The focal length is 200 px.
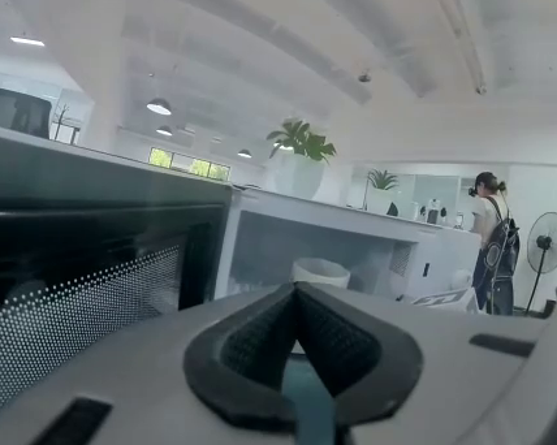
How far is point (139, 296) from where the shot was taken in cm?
13.4

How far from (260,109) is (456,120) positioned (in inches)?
175.76

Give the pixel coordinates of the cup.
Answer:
[322, 269]

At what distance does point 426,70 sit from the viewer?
2.107m

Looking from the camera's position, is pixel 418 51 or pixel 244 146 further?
pixel 244 146

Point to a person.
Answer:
[493, 237]

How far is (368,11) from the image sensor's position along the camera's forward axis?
4.736ft

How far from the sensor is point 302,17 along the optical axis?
6.150ft

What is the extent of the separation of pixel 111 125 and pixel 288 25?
482.9 centimetres

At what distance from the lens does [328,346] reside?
0.084 metres

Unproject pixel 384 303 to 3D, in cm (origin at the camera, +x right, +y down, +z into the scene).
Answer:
(4.5, 3.7, 7.9)

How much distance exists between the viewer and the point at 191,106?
4532 mm

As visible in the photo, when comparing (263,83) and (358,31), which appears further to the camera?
(263,83)

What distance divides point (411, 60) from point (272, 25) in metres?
2.360

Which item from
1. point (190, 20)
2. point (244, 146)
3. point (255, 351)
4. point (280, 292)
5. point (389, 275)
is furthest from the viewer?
point (244, 146)

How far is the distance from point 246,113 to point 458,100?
5026 mm

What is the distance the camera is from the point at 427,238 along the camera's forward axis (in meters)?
0.272

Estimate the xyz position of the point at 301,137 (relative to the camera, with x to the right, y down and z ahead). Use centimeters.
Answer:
(3.7, -14.0, 30.0)

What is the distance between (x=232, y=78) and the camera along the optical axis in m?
3.505
